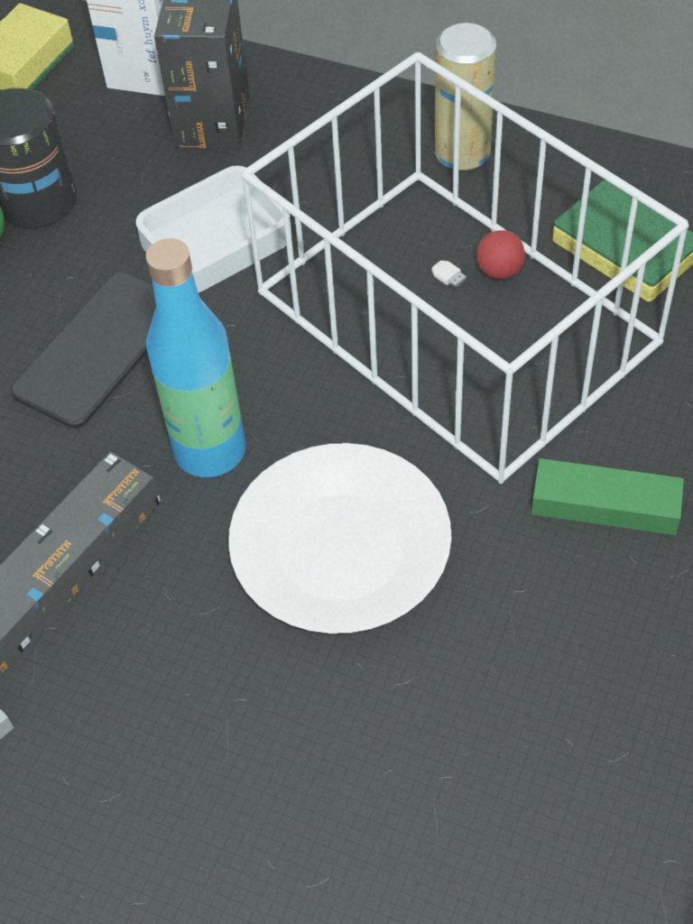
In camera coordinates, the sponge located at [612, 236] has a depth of 124.0 cm.
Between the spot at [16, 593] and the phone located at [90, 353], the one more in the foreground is the spot at [16, 593].
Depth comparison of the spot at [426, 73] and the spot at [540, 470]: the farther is the spot at [426, 73].
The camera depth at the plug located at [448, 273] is 124.8 cm.
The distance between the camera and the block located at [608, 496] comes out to 108.9 cm.
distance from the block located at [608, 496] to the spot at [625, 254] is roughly 21.2 cm
